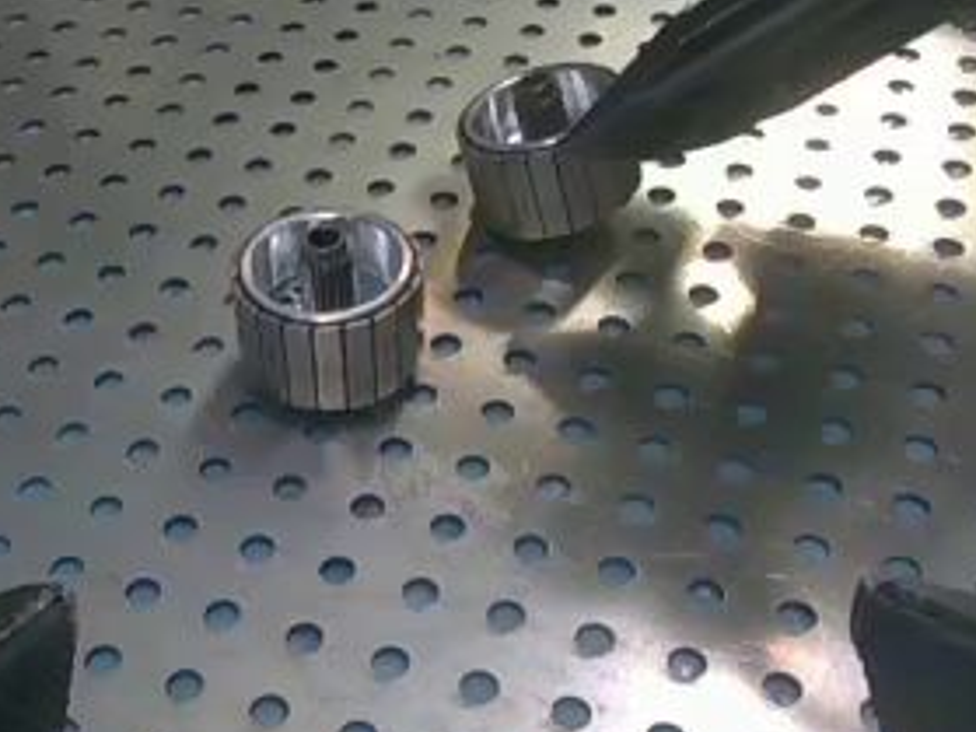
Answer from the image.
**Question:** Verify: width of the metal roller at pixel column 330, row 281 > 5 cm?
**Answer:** no

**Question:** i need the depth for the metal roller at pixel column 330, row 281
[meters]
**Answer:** 0.249 m

